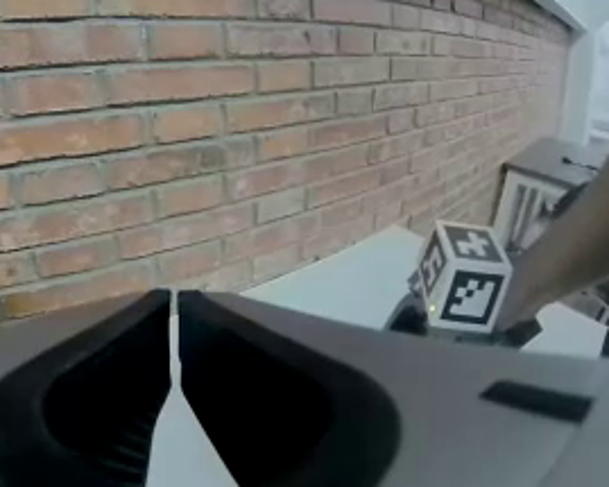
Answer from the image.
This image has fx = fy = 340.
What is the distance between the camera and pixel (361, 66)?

The depth is 64.9 cm.

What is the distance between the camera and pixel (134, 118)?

The depth is 38.5 cm.

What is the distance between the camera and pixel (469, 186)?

The depth is 133.8 cm.

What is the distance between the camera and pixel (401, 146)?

The depth is 86.6 cm.

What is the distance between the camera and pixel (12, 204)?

The depth is 32.4 cm.

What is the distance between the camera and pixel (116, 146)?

The depth is 38.5 cm.

